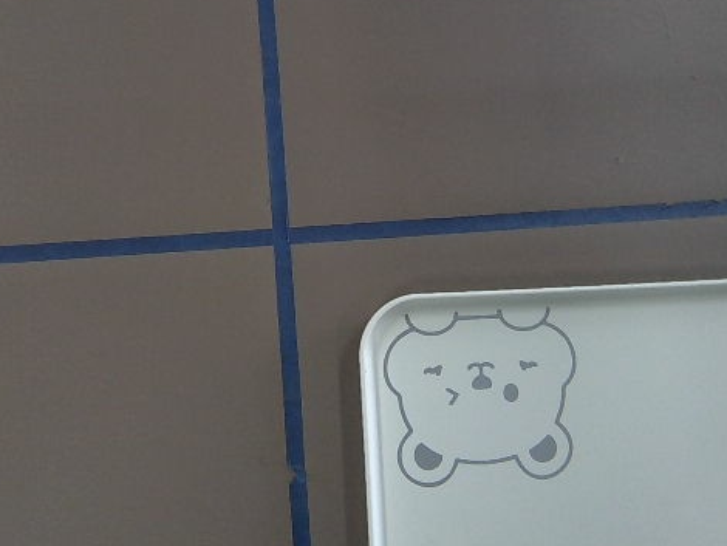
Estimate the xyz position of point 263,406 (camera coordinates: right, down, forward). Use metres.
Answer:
(-0.057, 0.076, 0.412)

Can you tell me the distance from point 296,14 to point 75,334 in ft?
0.75

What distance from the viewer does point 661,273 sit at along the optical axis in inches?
17.43

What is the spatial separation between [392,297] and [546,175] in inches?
4.69

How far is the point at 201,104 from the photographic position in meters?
0.41

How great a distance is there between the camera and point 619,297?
0.44 metres

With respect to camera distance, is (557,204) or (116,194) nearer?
(116,194)

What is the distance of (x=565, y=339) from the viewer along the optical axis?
0.43 m

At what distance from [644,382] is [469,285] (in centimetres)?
11.8

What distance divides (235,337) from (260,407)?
0.04 metres

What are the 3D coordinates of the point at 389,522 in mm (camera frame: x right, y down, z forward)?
(14, 141, 415)

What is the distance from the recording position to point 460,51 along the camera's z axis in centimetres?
43.3

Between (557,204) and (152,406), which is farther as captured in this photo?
(557,204)

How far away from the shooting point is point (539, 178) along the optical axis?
43.6 cm

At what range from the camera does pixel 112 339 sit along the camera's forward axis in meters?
0.40

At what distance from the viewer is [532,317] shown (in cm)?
43.1

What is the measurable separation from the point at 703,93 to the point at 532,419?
22.6cm

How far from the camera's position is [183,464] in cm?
40.6

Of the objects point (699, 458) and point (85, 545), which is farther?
point (699, 458)

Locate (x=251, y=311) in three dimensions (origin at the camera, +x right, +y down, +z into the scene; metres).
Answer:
(-0.065, 0.022, 0.413)

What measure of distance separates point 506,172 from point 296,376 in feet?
0.57
